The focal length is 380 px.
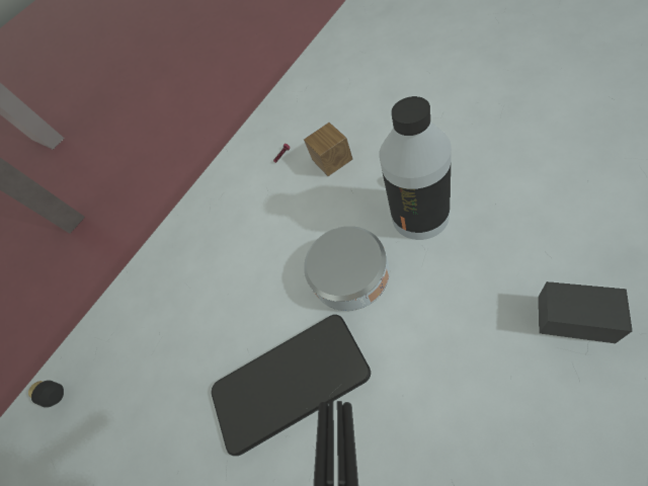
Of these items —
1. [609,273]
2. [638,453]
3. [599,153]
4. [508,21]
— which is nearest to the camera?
[638,453]

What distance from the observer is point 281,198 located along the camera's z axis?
487 mm

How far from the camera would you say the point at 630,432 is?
28.0cm

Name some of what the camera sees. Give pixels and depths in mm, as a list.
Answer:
- can (347, 268): 371 mm
- bolt (281, 152): 521 mm
- plug (46, 393): 406 mm
- block (584, 312): 297 mm
- phone (288, 384): 357 mm
- bottle (416, 170): 315 mm

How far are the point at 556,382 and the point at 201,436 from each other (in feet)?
1.050

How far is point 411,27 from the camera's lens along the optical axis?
594 mm

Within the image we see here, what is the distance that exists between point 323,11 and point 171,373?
87.20 inches

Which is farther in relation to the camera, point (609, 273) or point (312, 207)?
point (312, 207)

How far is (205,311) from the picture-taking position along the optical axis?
43.3 centimetres

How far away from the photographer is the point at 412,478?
0.302 metres

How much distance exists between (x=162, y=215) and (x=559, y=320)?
159.7cm

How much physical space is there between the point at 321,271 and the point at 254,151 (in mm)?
254

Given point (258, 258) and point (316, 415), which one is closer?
point (316, 415)

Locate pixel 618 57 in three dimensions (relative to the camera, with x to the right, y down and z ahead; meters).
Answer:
(0.357, -0.225, 0.457)

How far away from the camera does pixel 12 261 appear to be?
1.730 metres

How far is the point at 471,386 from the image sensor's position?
0.323m

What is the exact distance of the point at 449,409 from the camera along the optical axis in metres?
0.319

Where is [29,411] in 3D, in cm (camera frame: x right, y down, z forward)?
(-33.4, 19.1, 42.8)
